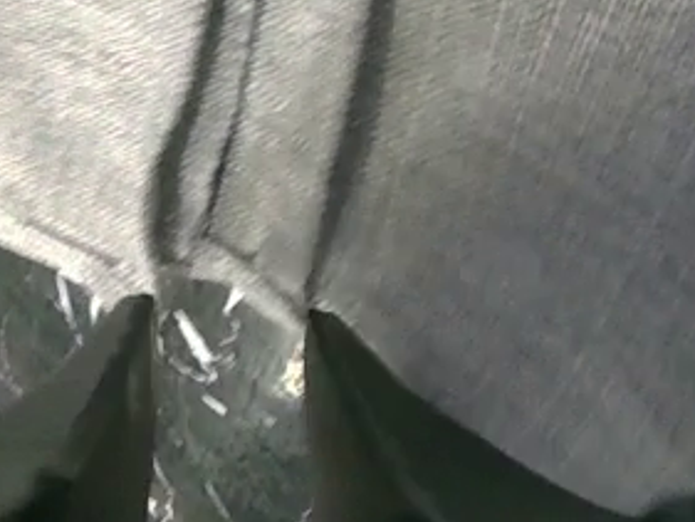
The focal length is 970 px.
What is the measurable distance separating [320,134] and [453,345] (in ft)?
0.130

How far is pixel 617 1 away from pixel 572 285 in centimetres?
4.2

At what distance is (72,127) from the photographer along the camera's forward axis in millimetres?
160

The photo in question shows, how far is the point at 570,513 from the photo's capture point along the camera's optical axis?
2.97 inches

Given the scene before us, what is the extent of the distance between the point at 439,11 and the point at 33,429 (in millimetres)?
73

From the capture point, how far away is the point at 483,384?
158mm

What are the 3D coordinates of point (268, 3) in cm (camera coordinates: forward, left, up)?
(13.9, 1.2, 3.8)

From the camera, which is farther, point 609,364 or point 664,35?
point 609,364

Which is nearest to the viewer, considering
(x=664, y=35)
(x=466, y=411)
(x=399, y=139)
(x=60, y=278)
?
(x=664, y=35)

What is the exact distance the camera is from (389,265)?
15.7 cm

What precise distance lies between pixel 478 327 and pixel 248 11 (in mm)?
59

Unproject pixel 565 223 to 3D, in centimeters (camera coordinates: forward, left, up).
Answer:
(13.4, -2.9, 0.5)

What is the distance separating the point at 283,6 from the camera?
5.44 inches

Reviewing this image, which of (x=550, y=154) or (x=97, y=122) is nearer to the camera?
(x=550, y=154)

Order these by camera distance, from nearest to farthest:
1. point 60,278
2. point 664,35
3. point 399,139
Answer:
point 664,35, point 399,139, point 60,278

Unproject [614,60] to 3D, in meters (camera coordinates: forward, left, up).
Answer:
(0.117, -0.031, 0.024)

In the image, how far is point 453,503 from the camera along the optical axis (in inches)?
3.06

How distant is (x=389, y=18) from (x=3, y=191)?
0.274 ft

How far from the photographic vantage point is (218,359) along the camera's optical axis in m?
0.199

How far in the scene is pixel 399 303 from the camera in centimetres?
16.0

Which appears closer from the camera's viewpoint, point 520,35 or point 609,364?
point 520,35

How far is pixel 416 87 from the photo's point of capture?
13.4 centimetres

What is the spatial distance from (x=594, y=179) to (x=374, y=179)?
3.4 cm
